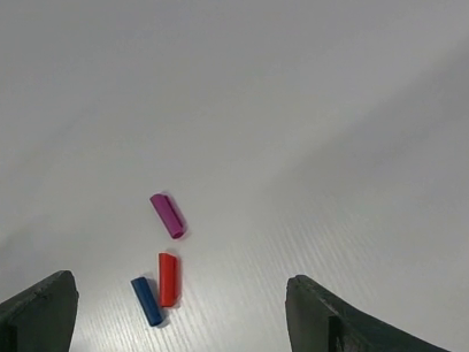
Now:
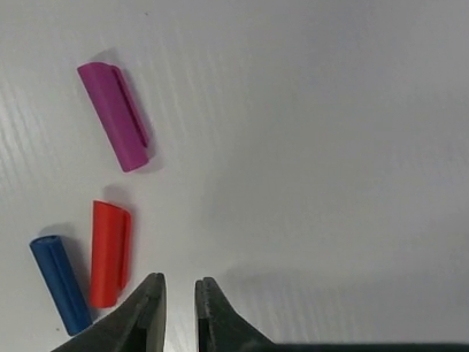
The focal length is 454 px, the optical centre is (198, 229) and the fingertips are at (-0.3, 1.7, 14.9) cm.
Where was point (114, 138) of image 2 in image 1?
[166, 224]
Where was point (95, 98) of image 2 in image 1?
[157, 209]
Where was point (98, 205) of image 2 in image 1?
[160, 255]
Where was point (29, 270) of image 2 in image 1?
[131, 299]
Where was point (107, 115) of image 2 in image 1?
[162, 215]
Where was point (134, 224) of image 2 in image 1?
[180, 263]
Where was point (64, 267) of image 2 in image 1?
[147, 290]
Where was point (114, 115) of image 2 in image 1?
[165, 214]
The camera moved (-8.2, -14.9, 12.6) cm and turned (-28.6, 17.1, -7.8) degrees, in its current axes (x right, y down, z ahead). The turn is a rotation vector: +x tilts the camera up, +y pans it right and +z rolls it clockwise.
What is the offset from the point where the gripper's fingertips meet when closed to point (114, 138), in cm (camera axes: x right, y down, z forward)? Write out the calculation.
Match in image 1: (166, 224)
Lens distortion: small
With the camera's turn undone = (166, 224) rotated by (28.6, -17.1, 7.8) degrees = (23, -54)
Parallax in y = -54 - 138 = -192 px
Pixels from centre = -54 - 229 = -283 px
Depth = (focal length × move down - pixels from centre × move ahead) / parallax = (454 × (-14.9) - (-283) × 12.6) / (-192) = (-6764.6 - (-3565.8)) / (-192) = -3198.8 / (-192) = 16.7 cm
Right of the camera = (x - centre x) × depth / focal length = (114 - 198) × 16.7 / 454 = -3.1 cm
Down from the camera = (y - centre y) × depth / focal length = (138 - 229) × 16.7 / 454 = -3.3 cm
Offset = (right, down, depth) - fingertips = (-3.1, -3.3, 16.7) - (-0.3, 1.7, 14.9) = (-2.8, -5.0, 1.8) cm
Between the fingers? no
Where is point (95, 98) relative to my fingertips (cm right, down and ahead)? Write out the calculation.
Match in image 1: (157, 209)
Lens distortion: small
With the camera's turn undone = (157, 209) rotated by (28.6, -17.1, 7.8) degrees = (11, -78)
Parallax in y = -78 - 98 = -176 px
Pixels from centre = -78 - 229 = -307 px
Depth = (focal length × move down - pixels from centre × move ahead) / parallax = (454 × (-14.9) - (-307) × 12.6) / (-176) = (-6764.6 - (-3868.2)) / (-176) = -2896.4 / (-176) = 16.5 cm
Right of the camera = (x - centre x) × depth / focal length = (95 - 198) × 16.5 / 454 = -3.7 cm
Down from the camera = (y - centre y) × depth / focal length = (98 - 229) × 16.5 / 454 = -4.8 cm
Offset = (right, down, depth) - fingertips = (-3.7, -4.8, 16.5) - (-0.3, 1.7, 14.9) = (-3.4, -6.5, 1.6) cm
Between the fingers? no
